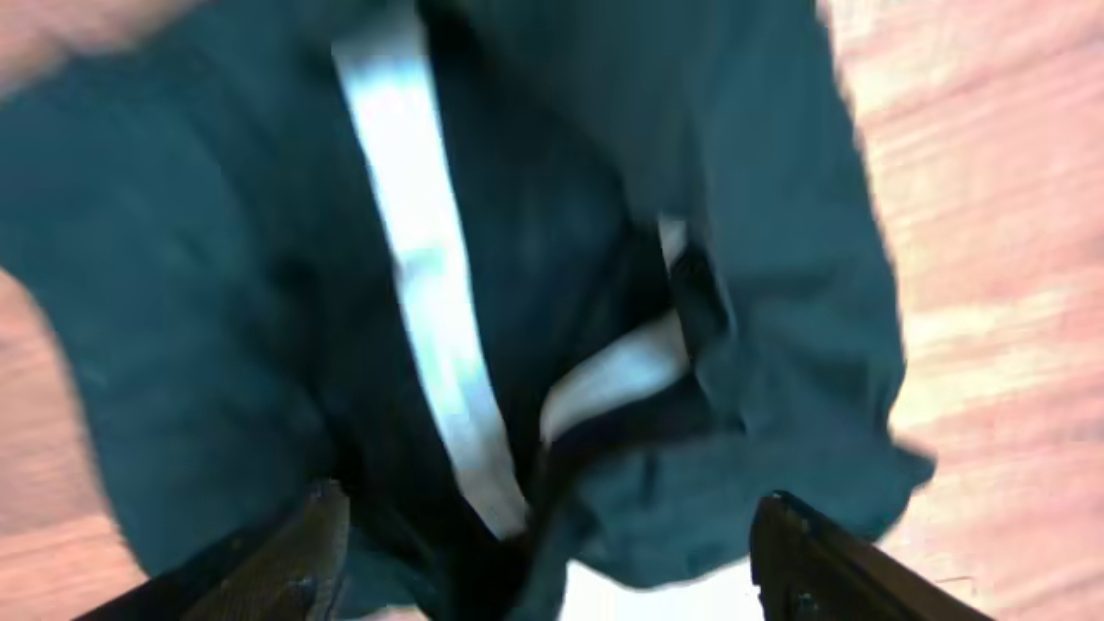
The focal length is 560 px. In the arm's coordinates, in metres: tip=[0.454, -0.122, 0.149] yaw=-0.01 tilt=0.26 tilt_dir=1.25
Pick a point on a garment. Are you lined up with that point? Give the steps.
Garment: at (200, 354)
Spot straight below the gripper: (525, 322)
Gap right in the image ≈ -0.137 m
Gap up in the image ≈ -0.014 m
Image right, in the arm's axes = (cos(yaw), sin(yaw)) = (cos(-0.01), sin(-0.01)) = (1.000, -0.010)
Image up, in the arm's axes = (-sin(yaw), cos(yaw)) = (0.010, 1.000)
Move = gap right × image right + gap up × image up = -0.137 × (1.000, -0.010) + (-0.014) × (0.010, 1.000) = (-0.137, -0.013) m
Target = tip + move = (0.454, -0.122) + (-0.137, -0.013) = (0.317, -0.135) m
Length of the move = √((-0.137)² + (-0.013)²) = 0.138 m
Lined up (within 0.02 m)? 0.138 ≥ 0.02, so no
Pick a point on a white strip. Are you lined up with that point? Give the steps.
White strip: at (385, 71)
Spot straight below the gripper: (525, 322)
Gap right in the image ≈ -0.054 m
Gap up in the image ≈ 0.098 m
Image right, in the arm's axes = (cos(yaw), sin(yaw)) = (cos(-0.01), sin(-0.01)) = (1.000, -0.010)
Image up, in the arm's axes = (-sin(yaw), cos(yaw)) = (0.010, 1.000)
Move = gap right × image right + gap up × image up = -0.054 × (1.000, -0.010) + 0.098 × (0.010, 1.000) = (-0.053, 0.099) m
Target = tip + move = (0.454, -0.122) + (-0.053, 0.099) = (0.401, -0.023) m
Length of the move = √((-0.053)² + 0.099²) = 0.112 m
Lined up (within 0.02 m)? 0.112 ≥ 0.02, so no
